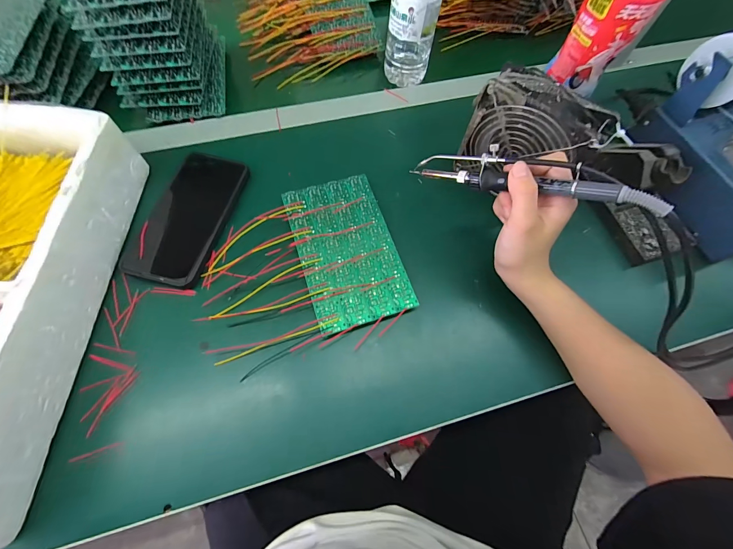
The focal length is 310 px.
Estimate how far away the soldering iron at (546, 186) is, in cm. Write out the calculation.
Edge pixels: (424, 160), (672, 212)
Physical size across the view ≈ 22.1 cm
Size in the image = sqrt((672 - 424)^2 + (212 - 160)^2) = 253 px
Distance from the camera = focal length * physical size / size in the image = 310 * 22.1 / 253 = 27.1 cm
